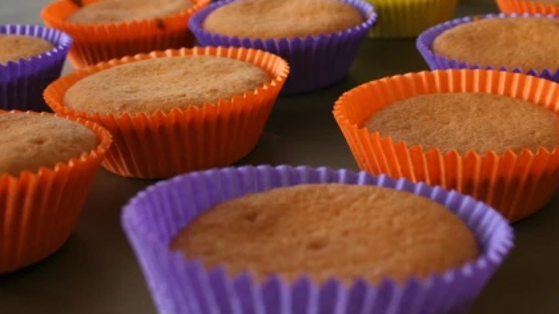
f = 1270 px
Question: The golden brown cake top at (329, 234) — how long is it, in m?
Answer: 0.064

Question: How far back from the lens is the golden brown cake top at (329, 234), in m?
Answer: 0.270

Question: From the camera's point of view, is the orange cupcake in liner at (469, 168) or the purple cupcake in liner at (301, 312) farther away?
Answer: orange cupcake in liner

